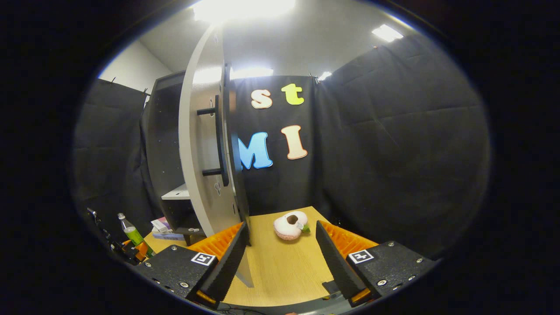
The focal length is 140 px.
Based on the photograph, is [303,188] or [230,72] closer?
[230,72]

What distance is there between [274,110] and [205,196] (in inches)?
40.79

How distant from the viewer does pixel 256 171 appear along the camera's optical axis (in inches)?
39.67

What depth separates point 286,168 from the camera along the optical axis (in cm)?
103.8

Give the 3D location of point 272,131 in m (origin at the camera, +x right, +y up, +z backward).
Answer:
(-0.061, 0.254, -1.044)

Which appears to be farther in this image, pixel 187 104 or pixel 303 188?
pixel 303 188

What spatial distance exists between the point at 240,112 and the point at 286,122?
375 mm

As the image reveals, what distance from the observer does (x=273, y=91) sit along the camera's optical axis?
42.72 inches

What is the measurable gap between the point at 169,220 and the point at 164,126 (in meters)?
0.491

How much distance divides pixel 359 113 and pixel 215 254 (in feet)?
3.172

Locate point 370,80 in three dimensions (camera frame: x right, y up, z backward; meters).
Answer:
(0.567, 0.579, -0.608)

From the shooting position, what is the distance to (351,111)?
80.2 cm

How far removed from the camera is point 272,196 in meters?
1.020

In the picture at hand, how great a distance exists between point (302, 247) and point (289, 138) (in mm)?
832

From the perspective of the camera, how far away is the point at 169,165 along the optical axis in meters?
0.482

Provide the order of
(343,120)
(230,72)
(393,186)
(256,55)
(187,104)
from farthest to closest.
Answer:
1. (256,55)
2. (343,120)
3. (393,186)
4. (230,72)
5. (187,104)

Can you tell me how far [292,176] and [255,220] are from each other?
0.454 meters

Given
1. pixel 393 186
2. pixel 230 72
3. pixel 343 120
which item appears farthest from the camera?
pixel 343 120

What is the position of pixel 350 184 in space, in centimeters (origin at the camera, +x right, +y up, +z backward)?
(45.5, -17.5, -82.7)

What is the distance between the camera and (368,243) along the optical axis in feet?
0.260

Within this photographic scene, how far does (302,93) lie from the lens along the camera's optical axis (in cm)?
111.3

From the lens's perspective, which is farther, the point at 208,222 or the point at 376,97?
the point at 376,97

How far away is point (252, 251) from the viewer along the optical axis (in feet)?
1.682
